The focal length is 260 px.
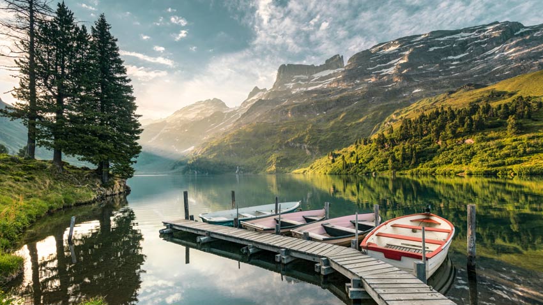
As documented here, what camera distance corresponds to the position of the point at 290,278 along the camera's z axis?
14375 millimetres

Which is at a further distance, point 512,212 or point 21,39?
point 21,39

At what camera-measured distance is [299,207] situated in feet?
126

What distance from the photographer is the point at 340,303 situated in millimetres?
11453

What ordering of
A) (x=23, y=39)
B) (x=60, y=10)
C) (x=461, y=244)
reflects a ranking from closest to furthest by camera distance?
(x=461, y=244) → (x=23, y=39) → (x=60, y=10)

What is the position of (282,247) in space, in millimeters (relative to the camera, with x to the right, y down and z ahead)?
(673, 6097, 16641)

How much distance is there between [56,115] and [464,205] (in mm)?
61220

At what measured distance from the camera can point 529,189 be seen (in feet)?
153

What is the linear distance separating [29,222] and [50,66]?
1083 inches

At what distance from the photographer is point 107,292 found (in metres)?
12.1

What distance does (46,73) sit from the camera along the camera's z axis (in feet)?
131

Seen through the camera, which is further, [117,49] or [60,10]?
[117,49]

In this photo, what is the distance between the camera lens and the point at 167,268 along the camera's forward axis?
53.4 feet

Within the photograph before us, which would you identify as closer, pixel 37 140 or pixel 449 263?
pixel 449 263

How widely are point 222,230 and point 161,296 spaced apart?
9.21 meters

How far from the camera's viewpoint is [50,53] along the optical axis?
4122 cm

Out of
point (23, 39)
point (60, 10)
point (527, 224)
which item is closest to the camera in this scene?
point (527, 224)

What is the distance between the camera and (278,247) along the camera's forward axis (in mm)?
16844

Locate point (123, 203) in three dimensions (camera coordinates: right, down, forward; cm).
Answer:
(-2619, 911, 4616)

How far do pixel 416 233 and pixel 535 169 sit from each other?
84.7 m

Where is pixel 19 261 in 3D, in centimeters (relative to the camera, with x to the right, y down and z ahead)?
(-1384, 598, 1432)

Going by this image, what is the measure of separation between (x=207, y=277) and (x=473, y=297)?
13.0 metres

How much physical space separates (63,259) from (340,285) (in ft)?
56.1
